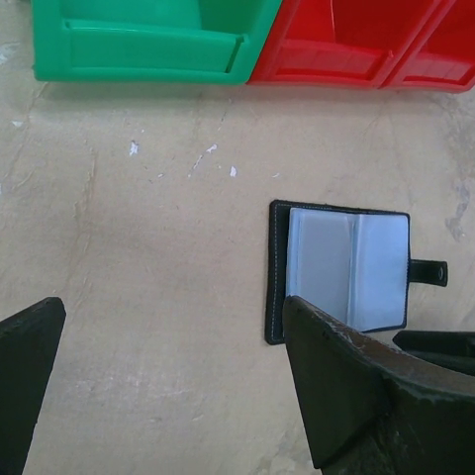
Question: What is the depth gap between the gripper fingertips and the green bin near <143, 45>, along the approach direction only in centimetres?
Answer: 11.7 centimetres along the approach axis.

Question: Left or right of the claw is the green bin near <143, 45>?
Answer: Left.

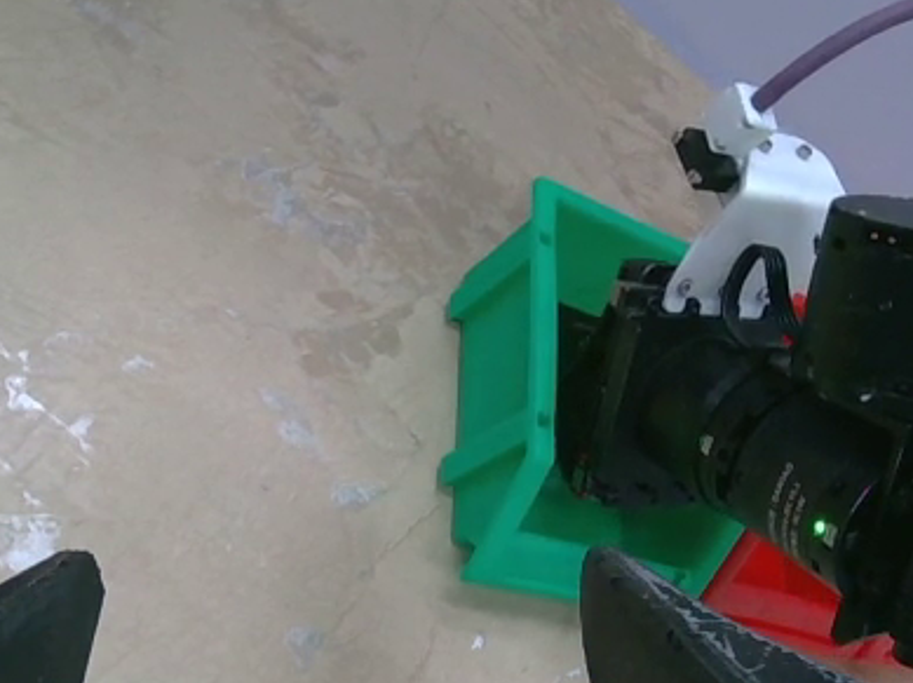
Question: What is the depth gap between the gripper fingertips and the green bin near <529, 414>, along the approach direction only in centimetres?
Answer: 16.9 centimetres along the approach axis.

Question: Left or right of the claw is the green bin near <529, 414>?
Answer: Right.

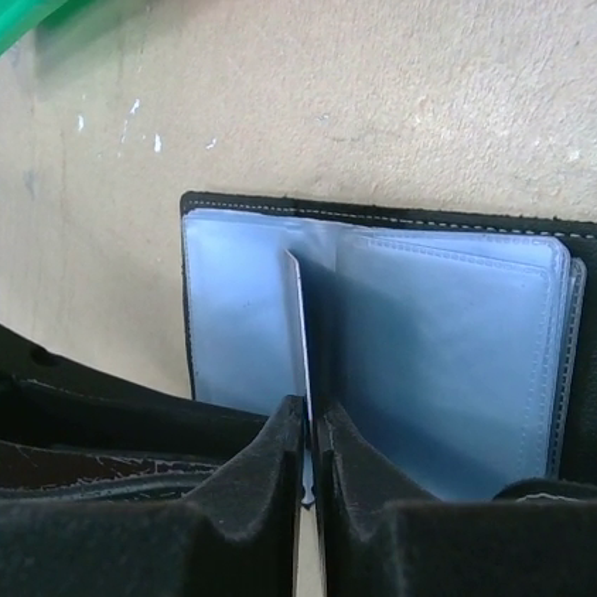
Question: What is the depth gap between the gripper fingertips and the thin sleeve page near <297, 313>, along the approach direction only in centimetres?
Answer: 2.9 centimetres along the approach axis.

